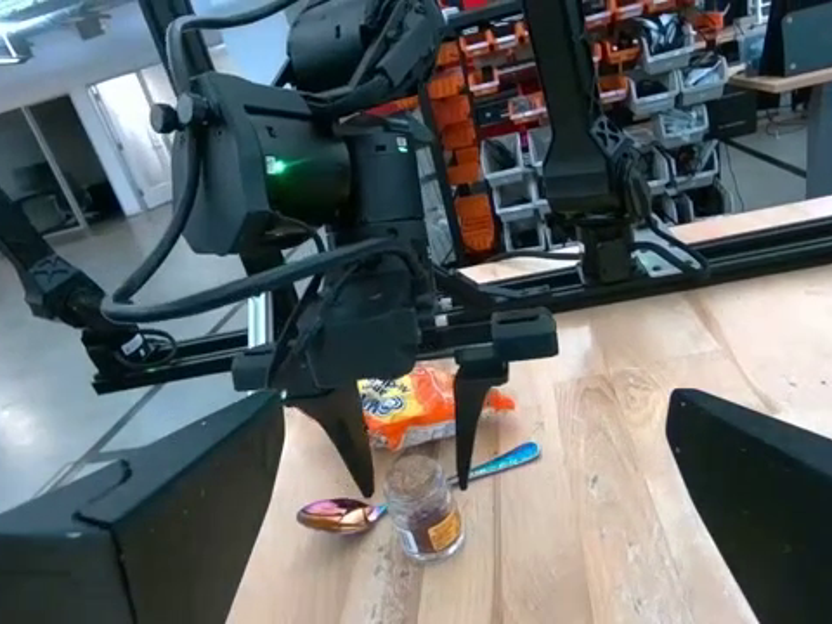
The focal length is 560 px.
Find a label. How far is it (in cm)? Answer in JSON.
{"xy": [446, 529], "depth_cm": 33.1}
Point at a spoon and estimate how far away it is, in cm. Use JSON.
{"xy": [345, 517], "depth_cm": 37.1}
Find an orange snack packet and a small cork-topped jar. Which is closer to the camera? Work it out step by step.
Orange snack packet: at (408, 401), depth ~ 41.0 cm
Small cork-topped jar: at (420, 496), depth ~ 32.3 cm
Compare the depths: 32.3 < 41.0
Answer: small cork-topped jar
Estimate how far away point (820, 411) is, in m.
0.37
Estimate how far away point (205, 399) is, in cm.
249.8
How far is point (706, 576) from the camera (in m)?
0.29
